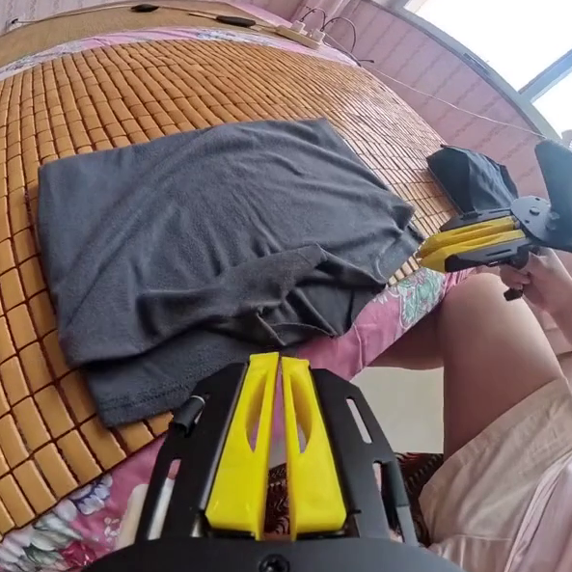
Which is nearer to the camera, would you say: the spot at (180, 380) or the spot at (293, 241)?
the spot at (180, 380)
The spot at (392, 258) is it farther from camera than the spot at (258, 246)? Answer yes or no.
yes
Depth check: is the spot at (474, 179) in front of the spot at (76, 500) from the camera's point of view? Answer yes or no.
no
At what distance from the camera does the spot at (272, 289) appear in cm?
approx. 32.0 cm
Between the spot at (474, 179) and the spot at (272, 289), how far is it in cm?
approx. 70.5 cm
